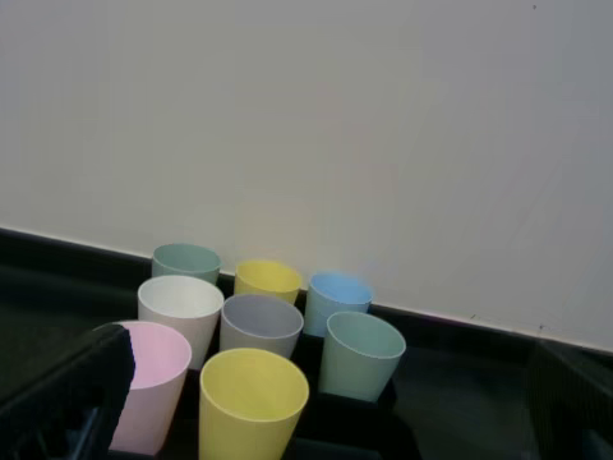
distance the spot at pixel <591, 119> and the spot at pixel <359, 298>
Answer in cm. about 35.1 cm
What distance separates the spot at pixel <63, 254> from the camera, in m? about 0.509 m
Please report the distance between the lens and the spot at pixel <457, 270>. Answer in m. about 0.539 m
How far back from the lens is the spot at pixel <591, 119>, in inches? about 19.3 in
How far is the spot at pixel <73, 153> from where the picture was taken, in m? about 0.485 m
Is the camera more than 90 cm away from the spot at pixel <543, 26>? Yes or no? no
